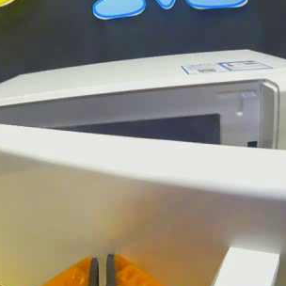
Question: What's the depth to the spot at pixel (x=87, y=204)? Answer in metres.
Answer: Approx. 0.142 metres

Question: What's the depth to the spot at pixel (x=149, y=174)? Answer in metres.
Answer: Approx. 0.119 metres

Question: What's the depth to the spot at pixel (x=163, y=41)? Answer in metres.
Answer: Approx. 0.616 metres

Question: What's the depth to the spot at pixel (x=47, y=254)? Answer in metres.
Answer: Approx. 0.186 metres

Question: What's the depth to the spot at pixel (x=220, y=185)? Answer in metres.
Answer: Approx. 0.108 metres

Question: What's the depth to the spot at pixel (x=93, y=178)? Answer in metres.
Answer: Approx. 0.132 metres

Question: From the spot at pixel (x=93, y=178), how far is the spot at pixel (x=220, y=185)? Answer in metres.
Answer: Approx. 0.055 metres

